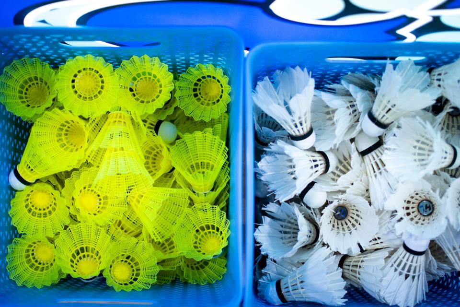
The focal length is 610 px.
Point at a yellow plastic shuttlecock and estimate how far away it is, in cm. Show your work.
Location: (50, 148)
Edges: (13, 187), (79, 118)
Apparent span = √((79 − 13)² + (187 − 118)²) = 95 px
True span ≈ 9.1 cm
Distance from the camera = focal length × true span / apparent span = 610 × 9.1 / 95 = 58.4 cm
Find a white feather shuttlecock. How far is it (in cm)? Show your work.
Location: (289, 102)
Edges: (276, 71), (308, 147)
Apparent span = √((308 − 276)² + (147 − 71)²) = 82 px
True span ≈ 7.5 cm
Distance from the camera = focal length × true span / apparent span = 610 × 7.5 / 82 = 55.8 cm
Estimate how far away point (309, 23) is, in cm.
65.6
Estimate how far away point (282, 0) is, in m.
0.635
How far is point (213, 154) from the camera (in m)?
0.580
